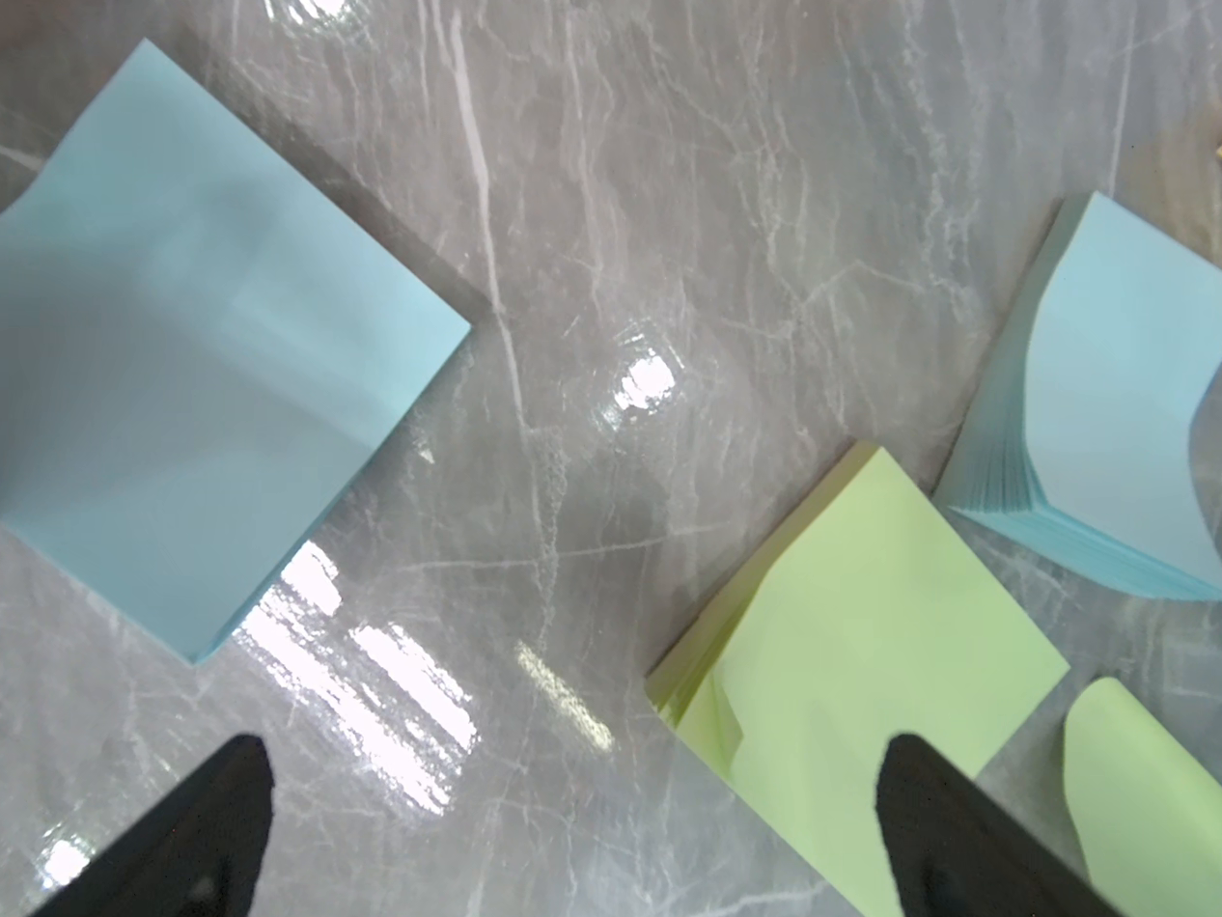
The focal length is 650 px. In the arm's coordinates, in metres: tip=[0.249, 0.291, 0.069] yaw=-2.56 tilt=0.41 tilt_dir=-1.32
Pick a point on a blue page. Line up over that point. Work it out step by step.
Blue page: at (148, 362)
Where the gripper would land: (546, 612)
Gap right in the picture: about -0.076 m
Gap up in the picture: about 0.054 m
Picture right, in the arm's axes = (cos(yaw), sin(yaw)) = (cos(-2.56), sin(-2.56)) = (-0.836, -0.549)
Picture up, in the arm's axes = (-sin(yaw), cos(yaw)) = (0.549, -0.836)
Move = gap right * picture right + gap up * picture up = -0.076 * (-0.836, -0.549) + 0.054 * (0.549, -0.836) = (0.093, -0.003) m
Goal = tip + move = (0.249, 0.291) + (0.093, -0.003) = (0.342, 0.288) m
Distance to move = sqrt(0.093^2 + (-0.003)^2) = 0.093 m
Lined up before moving (within 0.02 m)? 0.093 >= 0.02, so no
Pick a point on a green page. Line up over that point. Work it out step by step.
Green page: at (869, 640)
Where the gripper would land: (546, 612)
Gap right in the picture: about 0.075 m
Gap up in the picture: about -0.006 m
Picture right, in the arm's axes = (cos(yaw), sin(yaw)) = (cos(-2.56), sin(-2.56)) = (-0.836, -0.549)
Picture up, in the arm's axes = (-sin(yaw), cos(yaw)) = (0.549, -0.836)
Move = gap right * picture right + gap up * picture up = 0.075 * (-0.836, -0.549) + (-0.006) * (0.549, -0.836) = (-0.066, -0.036) m
Goal = tip + move = (0.249, 0.291) + (-0.066, -0.036) = (0.183, 0.255) m
Distance to move = sqrt((-0.066)^2 + (-0.036)^2) = 0.075 m
Lined up before moving (within 0.02 m)? 0.075 >= 0.02, so no
